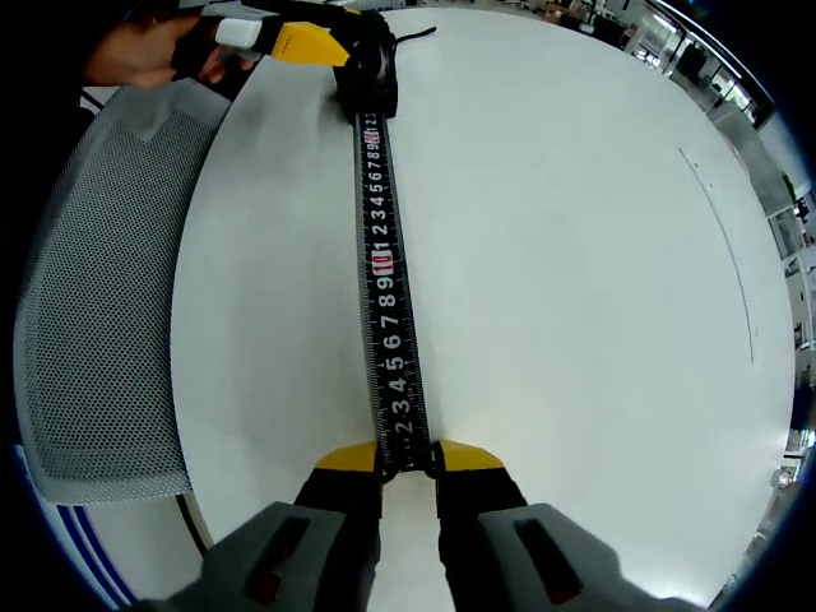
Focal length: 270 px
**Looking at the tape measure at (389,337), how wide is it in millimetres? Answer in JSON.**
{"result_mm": 24}

